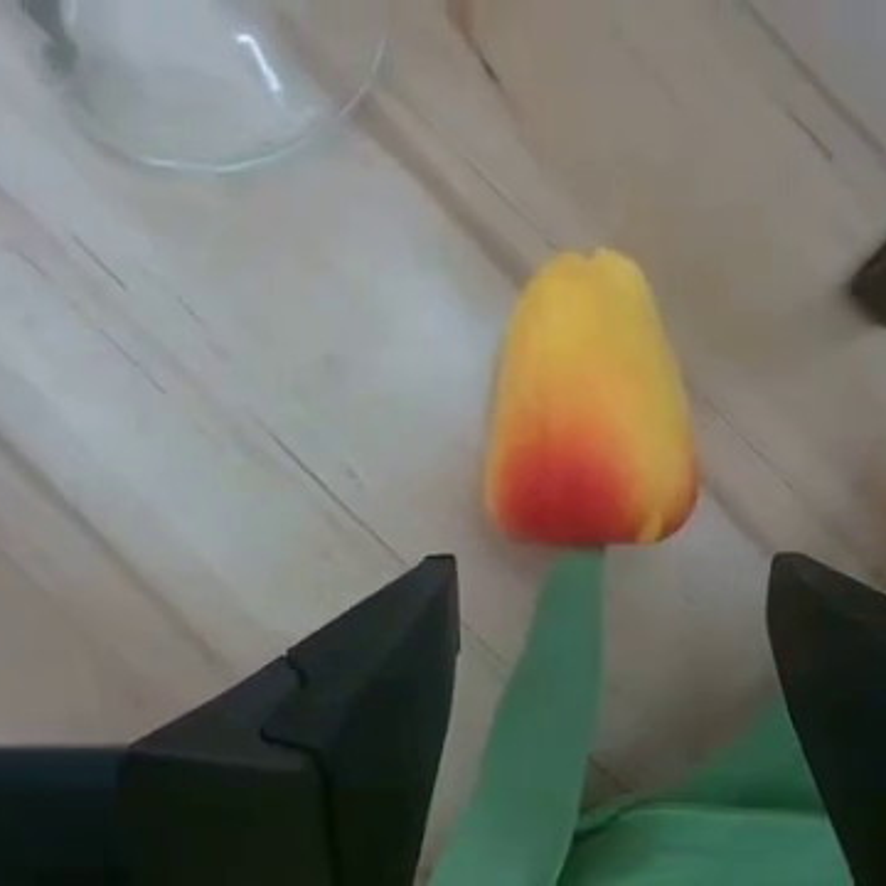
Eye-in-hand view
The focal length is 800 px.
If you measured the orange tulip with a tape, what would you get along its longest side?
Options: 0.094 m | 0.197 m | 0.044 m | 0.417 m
0.044 m
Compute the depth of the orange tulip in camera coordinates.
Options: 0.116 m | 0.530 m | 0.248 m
0.116 m
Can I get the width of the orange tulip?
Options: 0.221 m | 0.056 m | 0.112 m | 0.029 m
0.029 m
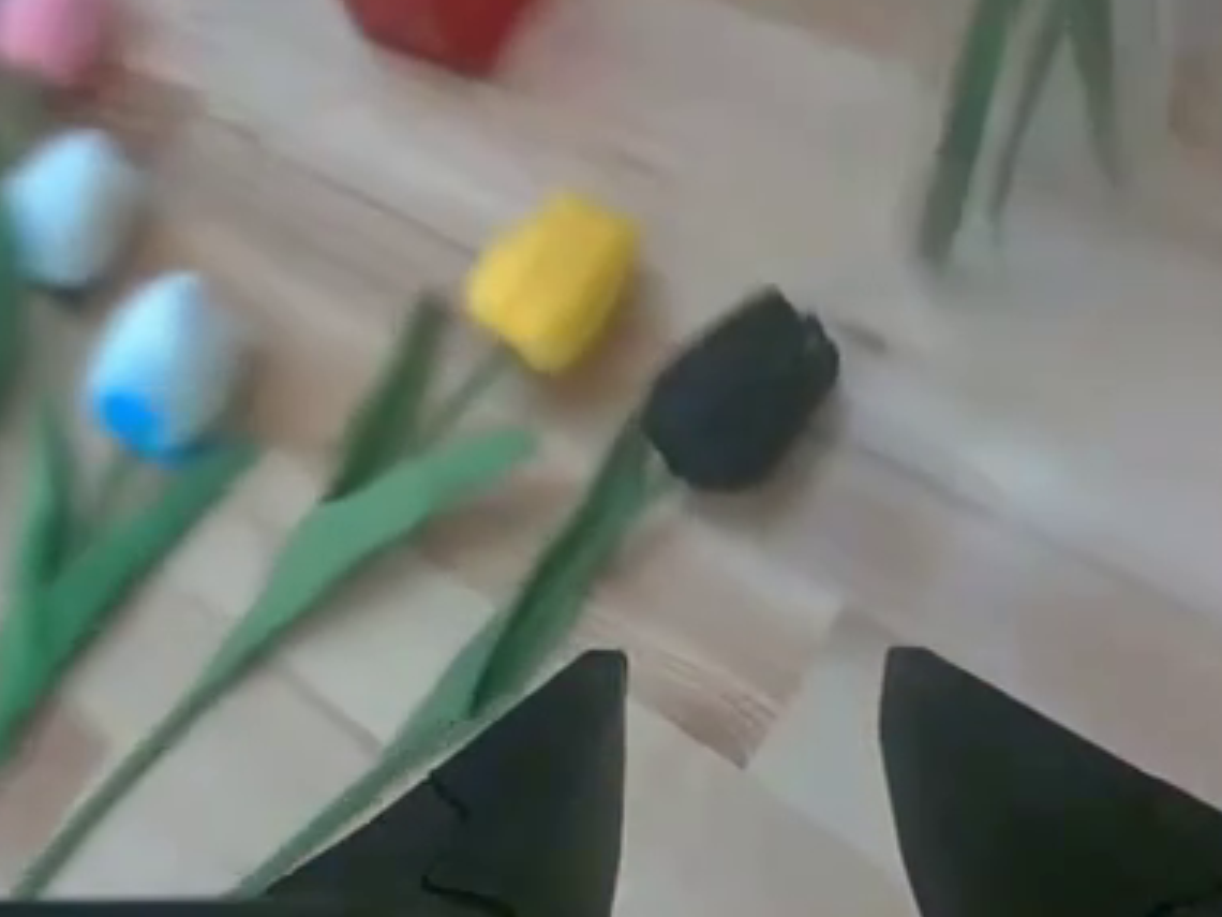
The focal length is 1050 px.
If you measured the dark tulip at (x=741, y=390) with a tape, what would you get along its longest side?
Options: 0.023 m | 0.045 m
0.045 m
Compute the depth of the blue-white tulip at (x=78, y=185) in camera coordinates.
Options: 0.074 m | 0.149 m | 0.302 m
0.302 m
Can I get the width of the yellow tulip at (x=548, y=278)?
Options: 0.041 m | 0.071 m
0.041 m
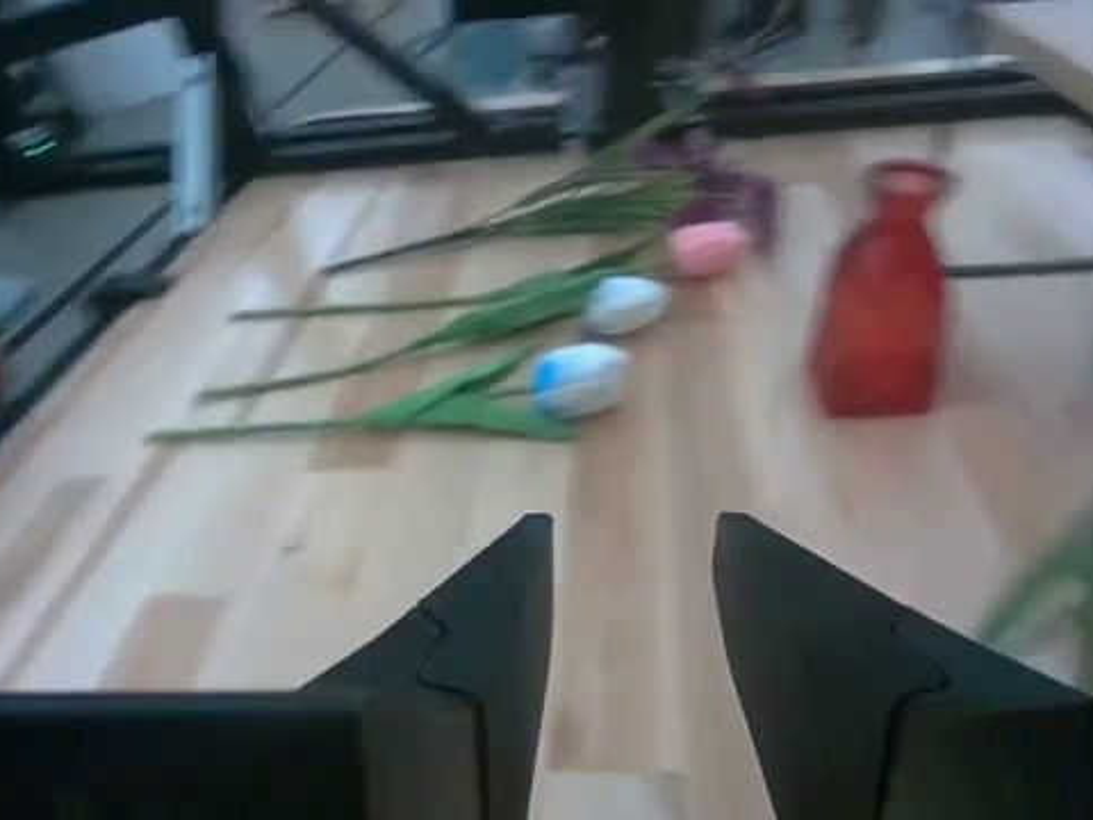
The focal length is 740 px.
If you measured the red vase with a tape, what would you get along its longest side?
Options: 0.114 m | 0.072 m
0.114 m
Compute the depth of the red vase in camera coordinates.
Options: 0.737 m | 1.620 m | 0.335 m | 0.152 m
0.335 m
